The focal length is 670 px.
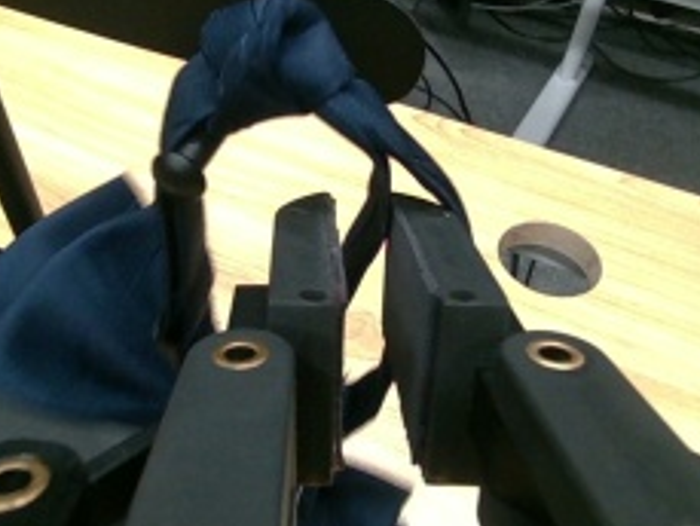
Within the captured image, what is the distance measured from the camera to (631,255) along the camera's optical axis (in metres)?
0.338

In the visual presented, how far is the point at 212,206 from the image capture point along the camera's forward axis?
0.342 m

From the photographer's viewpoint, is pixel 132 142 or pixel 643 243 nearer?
pixel 643 243

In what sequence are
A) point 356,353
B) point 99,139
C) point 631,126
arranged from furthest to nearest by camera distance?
point 631,126 → point 99,139 → point 356,353

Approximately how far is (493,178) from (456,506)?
0.187 meters

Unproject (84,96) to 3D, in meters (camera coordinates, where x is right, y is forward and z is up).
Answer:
(-0.166, 0.400, 0.104)

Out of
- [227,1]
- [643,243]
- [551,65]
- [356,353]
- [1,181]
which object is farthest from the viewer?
[551,65]

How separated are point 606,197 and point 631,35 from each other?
161.5cm

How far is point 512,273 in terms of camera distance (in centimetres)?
32.7

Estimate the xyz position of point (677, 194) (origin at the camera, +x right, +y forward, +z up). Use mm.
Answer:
(177, 372, 38)

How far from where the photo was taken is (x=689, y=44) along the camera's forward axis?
5.716 feet

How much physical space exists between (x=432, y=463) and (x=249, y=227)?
0.261m

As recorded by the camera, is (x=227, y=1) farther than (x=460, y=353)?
Yes

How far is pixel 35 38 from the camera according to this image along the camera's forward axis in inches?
17.38

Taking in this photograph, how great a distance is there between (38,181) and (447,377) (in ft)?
1.075

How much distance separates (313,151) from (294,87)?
0.954 ft

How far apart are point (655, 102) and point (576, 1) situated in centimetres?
37.1

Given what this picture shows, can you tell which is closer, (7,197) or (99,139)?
(7,197)

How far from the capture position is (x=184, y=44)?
0.127m

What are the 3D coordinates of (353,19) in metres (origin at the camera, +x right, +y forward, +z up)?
(0.000, 0.112, 0.042)

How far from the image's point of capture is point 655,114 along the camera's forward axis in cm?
152.5

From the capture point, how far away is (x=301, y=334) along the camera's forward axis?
7.7 centimetres

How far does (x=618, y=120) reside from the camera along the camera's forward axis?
1.498m
